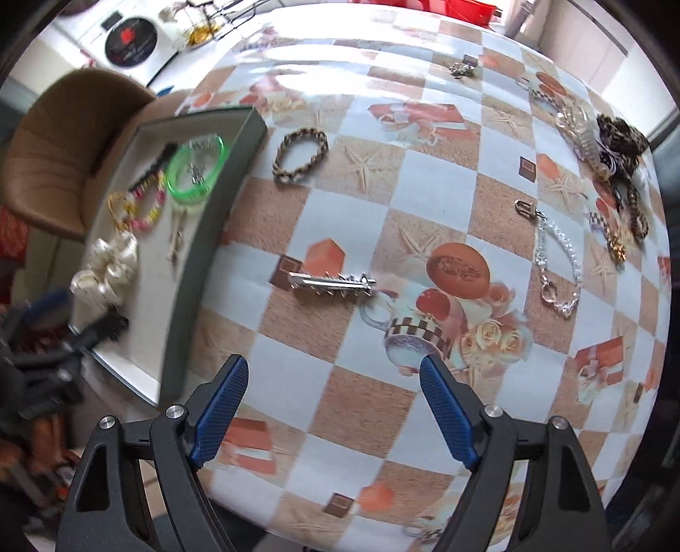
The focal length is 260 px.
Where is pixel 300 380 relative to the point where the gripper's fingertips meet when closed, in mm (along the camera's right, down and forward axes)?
(-26, 33, 63)

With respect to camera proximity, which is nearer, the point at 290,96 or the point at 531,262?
the point at 531,262

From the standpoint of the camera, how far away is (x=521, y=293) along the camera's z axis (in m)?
0.17

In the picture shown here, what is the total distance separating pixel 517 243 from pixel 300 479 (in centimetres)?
27.1

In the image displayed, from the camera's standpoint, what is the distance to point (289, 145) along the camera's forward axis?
0.22 metres

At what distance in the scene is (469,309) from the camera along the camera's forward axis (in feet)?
0.59

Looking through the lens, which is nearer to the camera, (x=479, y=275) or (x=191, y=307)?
(x=479, y=275)

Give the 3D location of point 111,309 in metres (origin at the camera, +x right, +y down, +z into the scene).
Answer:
(-0.258, 0.022, 0.223)

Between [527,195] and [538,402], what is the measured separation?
7.25 inches

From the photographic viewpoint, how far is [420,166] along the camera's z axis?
19.8 cm

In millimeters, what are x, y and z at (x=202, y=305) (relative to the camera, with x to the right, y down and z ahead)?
(-117, 13, 215)

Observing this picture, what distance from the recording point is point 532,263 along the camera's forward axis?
17.3cm

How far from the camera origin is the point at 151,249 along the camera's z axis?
228 mm

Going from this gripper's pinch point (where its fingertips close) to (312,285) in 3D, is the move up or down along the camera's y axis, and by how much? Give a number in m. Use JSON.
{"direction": "up", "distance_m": 0.041}

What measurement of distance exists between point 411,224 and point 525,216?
0.11 metres

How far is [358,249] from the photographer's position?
198 mm

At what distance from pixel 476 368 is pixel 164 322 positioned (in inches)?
11.02

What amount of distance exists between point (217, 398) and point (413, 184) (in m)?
0.20

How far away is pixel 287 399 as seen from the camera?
192 mm

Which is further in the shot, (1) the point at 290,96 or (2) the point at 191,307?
(1) the point at 290,96

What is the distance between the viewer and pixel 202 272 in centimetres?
20.8

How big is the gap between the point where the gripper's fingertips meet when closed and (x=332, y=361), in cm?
6.4

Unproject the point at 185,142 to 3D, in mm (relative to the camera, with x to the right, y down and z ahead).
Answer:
(-178, -178, 241)

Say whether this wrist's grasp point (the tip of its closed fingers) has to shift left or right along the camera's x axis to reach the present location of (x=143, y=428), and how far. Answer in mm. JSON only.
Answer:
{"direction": "left", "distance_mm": 66}

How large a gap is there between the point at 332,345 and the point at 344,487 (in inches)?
4.95
